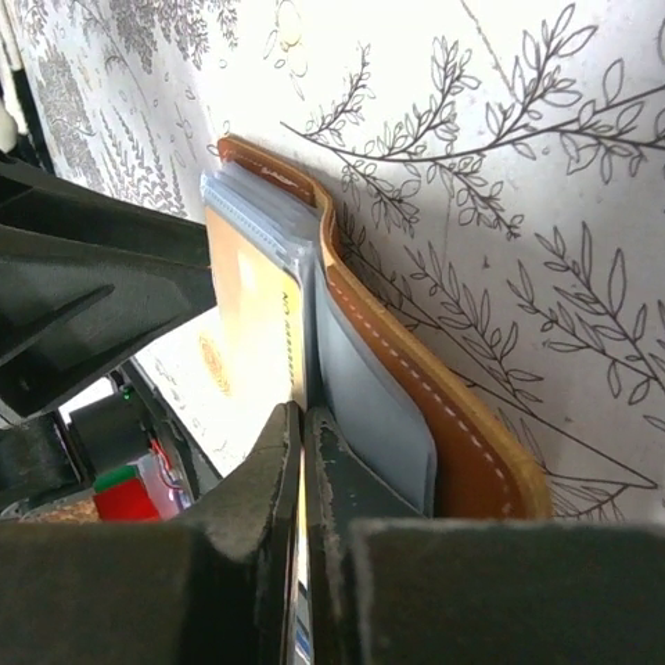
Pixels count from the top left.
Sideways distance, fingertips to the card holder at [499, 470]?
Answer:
My estimate is 0.032 m right.
